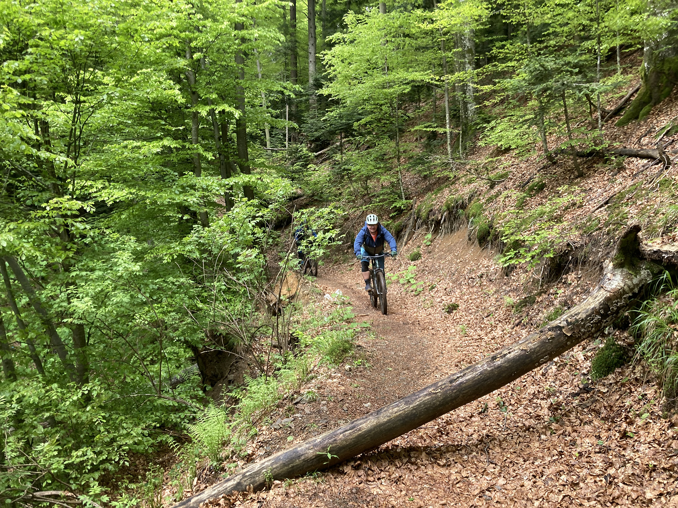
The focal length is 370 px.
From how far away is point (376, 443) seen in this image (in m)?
4.04

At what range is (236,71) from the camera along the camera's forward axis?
40.2 feet

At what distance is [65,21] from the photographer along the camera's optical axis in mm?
6355

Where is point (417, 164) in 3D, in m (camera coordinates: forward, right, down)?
(14.29, 3.07, -3.47)

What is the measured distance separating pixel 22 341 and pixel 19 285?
1.89 m

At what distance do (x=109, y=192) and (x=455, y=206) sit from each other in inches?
389

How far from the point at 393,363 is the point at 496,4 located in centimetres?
1286

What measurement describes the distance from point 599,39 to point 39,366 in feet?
49.1

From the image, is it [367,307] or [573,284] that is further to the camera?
[367,307]

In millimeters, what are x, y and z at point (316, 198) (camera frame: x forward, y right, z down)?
(18922, -1172, -2881)

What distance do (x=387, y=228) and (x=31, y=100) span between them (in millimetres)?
12671

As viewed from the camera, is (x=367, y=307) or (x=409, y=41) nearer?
(x=367, y=307)

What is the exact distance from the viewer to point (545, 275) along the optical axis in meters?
6.69

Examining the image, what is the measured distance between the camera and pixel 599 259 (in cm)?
555

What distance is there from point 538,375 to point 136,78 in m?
9.76

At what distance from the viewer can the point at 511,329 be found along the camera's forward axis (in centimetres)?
666

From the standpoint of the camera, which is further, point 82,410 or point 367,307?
point 367,307

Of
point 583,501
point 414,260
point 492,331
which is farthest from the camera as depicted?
point 414,260

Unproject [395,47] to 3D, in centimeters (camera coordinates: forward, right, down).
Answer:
(1391, 215, -784)

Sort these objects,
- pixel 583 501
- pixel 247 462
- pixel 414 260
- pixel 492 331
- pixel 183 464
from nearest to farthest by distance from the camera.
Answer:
pixel 583 501, pixel 247 462, pixel 183 464, pixel 492 331, pixel 414 260

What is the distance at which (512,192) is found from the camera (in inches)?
391

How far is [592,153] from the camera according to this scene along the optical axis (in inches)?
332

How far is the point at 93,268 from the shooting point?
8.23m
